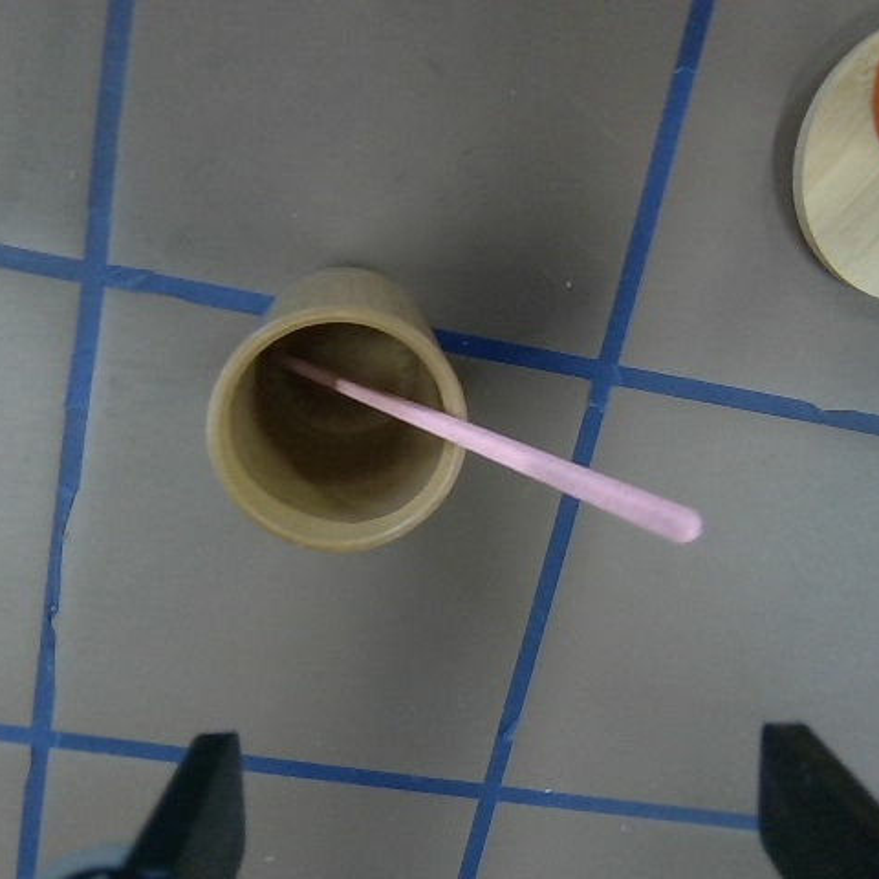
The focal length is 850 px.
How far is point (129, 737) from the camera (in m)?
0.441
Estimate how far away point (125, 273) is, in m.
0.376
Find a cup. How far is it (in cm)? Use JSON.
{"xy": [337, 477], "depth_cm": 33.6}
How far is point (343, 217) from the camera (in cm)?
37.7
